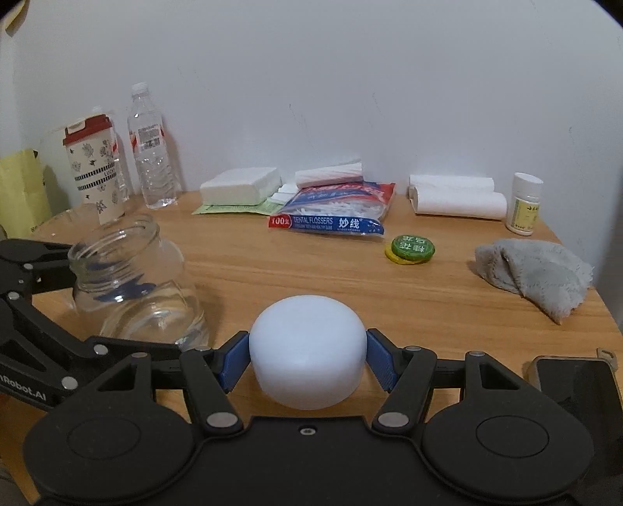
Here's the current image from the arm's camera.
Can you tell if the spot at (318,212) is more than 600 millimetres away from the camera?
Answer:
no
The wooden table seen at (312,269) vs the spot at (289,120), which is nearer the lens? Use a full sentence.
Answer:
The wooden table seen at (312,269) and the spot at (289,120) differ in depth, and the closer of them is the wooden table seen at (312,269).
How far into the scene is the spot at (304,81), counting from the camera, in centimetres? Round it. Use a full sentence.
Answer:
The spot at (304,81) has a depth from the camera of 35 centimetres.
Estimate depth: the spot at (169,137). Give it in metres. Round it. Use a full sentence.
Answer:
The spot at (169,137) has a depth from the camera of 0.45 metres.
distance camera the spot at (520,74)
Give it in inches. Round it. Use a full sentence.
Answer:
The estimated depth of the spot at (520,74) from the camera is 10 inches.
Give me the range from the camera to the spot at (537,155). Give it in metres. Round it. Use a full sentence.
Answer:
Seen from the camera, the spot at (537,155) lies at a depth of 0.30 metres.
